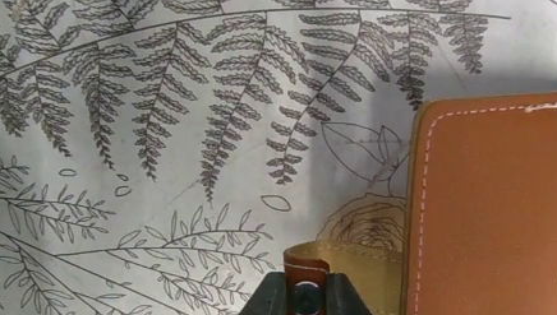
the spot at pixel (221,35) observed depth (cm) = 15
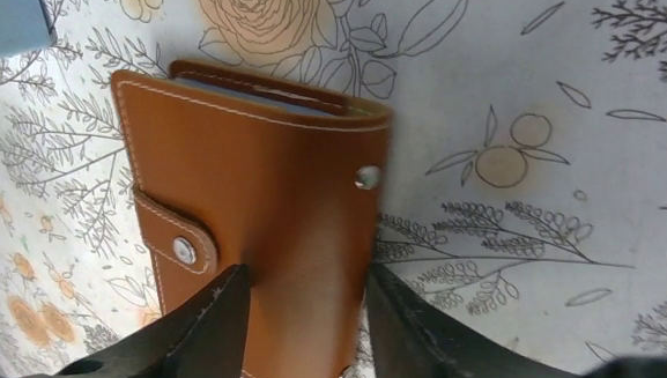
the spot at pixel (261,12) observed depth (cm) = 13
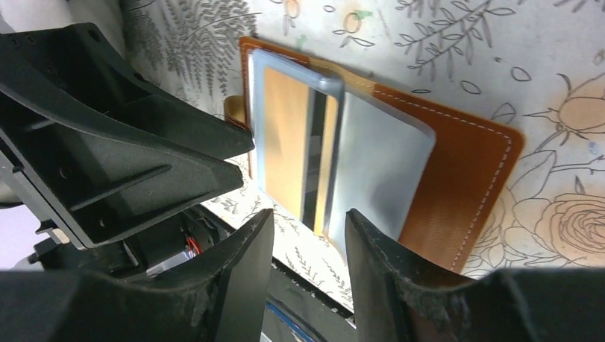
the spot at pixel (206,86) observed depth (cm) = 26
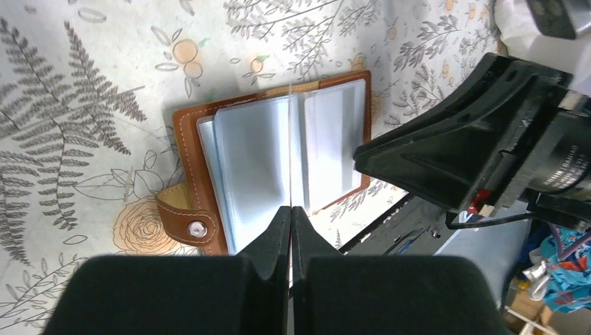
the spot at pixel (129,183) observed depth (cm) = 16
